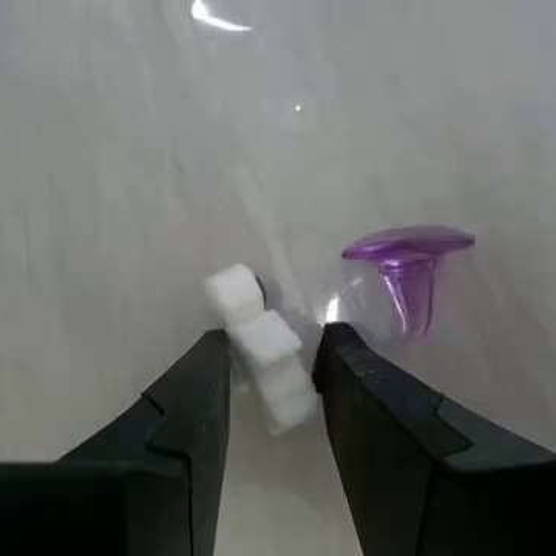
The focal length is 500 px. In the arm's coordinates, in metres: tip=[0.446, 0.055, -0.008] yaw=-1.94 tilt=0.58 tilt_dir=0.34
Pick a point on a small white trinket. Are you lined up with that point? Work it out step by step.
Small white trinket: at (266, 354)
Spot straight below the gripper: (289, 360)
Offset right in the picture: about 0.000 m
Offset up in the picture: about 0.002 m
Picture right, in the arm's axes = (cos(yaw), sin(yaw)) = (cos(-1.94), sin(-1.94)) = (-0.361, -0.933)
Picture up, in the arm's axes = (-sin(yaw), cos(yaw)) = (0.933, -0.361)
Move = offset right * picture right + offset up * picture up = 0.000 * (-0.361, -0.933) + 0.002 * (0.933, -0.361) = (0.002, -0.001) m
Goal = tip + move = (0.446, 0.055) + (0.002, -0.001) = (0.448, 0.054) m
Length of the move = sqrt(0.002^2 + (-0.001)^2) = 0.002 m
Lined up (within 0.02 m)? 0.002 < 0.02, so yes
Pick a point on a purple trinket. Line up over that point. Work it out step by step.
Purple trinket: at (410, 266)
Spot straight below the gripper: (289, 360)
Offset right in the picture: about 0.026 m
Offset up in the picture: about 0.019 m
Picture right, in the arm's axes = (cos(yaw), sin(yaw)) = (cos(-1.94), sin(-1.94)) = (-0.361, -0.933)
Picture up, in the arm's axes = (-sin(yaw), cos(yaw)) = (0.933, -0.361)
Move = offset right * picture right + offset up * picture up = 0.026 * (-0.361, -0.933) + 0.019 * (0.933, -0.361) = (0.008, -0.031) m
Goal = tip + move = (0.446, 0.055) + (0.008, -0.031) = (0.454, 0.024) m
Length of the move = sqrt(0.008^2 + (-0.031)^2) = 0.032 m
Lined up to begin with (within 0.02 m)? 0.032 >= 0.02, so no
